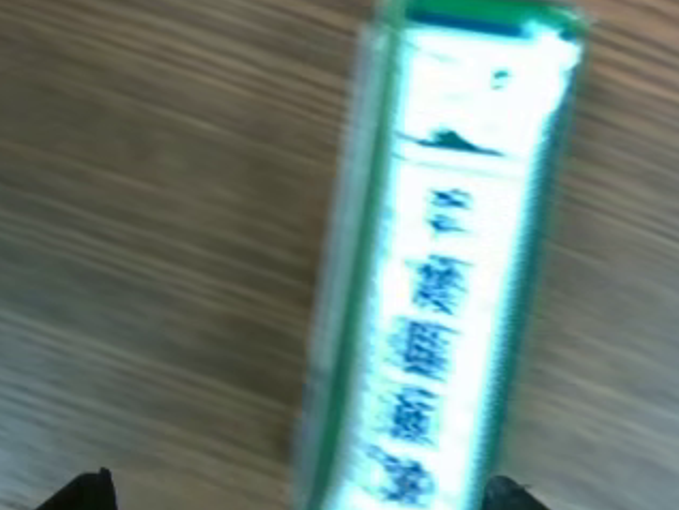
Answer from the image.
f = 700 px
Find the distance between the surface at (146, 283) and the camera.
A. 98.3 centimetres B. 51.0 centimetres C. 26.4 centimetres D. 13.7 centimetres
D

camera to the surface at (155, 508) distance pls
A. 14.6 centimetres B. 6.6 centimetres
A

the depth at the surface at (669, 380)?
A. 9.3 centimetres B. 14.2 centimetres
B

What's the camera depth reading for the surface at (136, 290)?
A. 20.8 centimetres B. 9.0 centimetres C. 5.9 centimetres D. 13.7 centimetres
D

